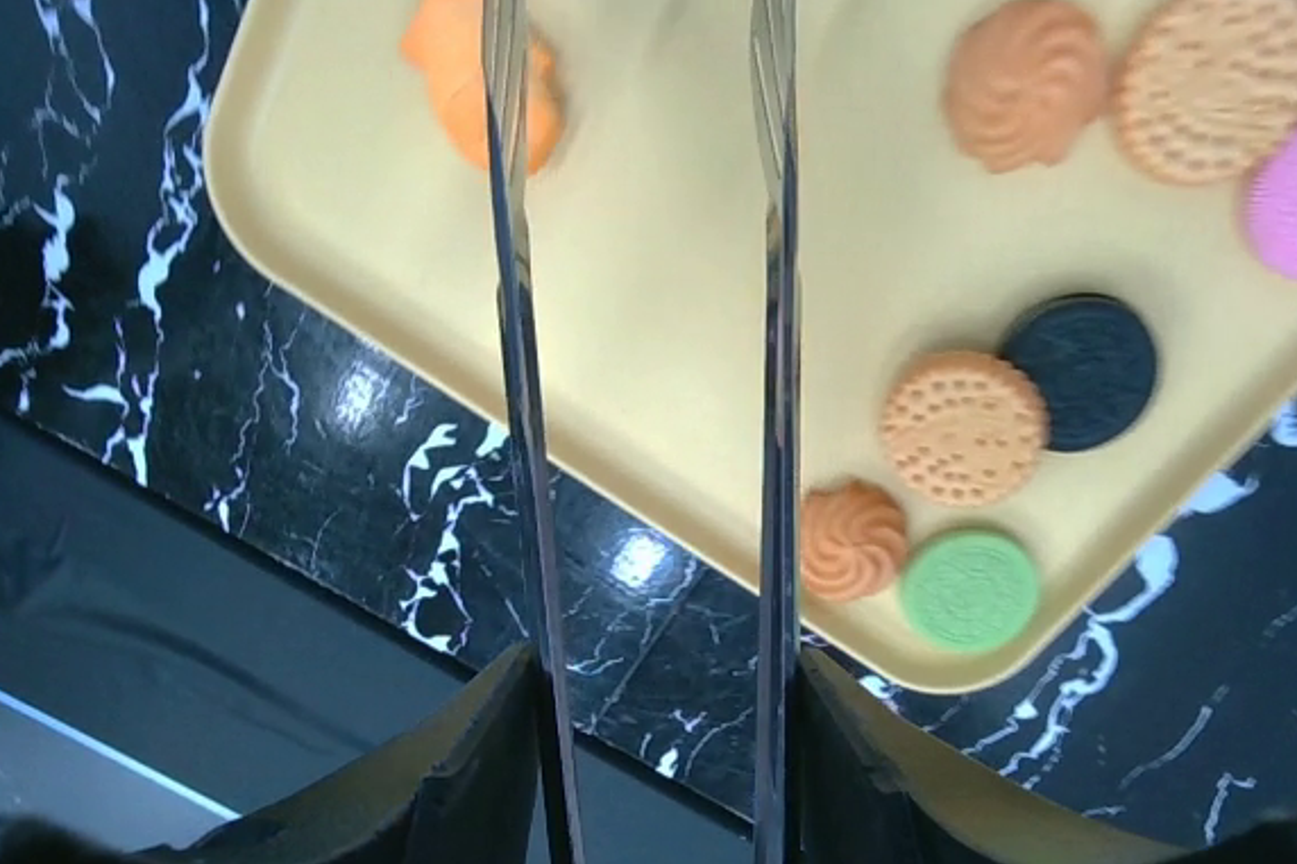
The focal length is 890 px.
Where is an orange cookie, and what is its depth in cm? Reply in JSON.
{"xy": [964, 418], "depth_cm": 25.9}
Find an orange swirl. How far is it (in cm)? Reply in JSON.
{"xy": [1030, 66], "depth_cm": 22.7}
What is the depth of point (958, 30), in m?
0.24
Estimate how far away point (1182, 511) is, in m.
0.28
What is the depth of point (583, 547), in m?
0.32
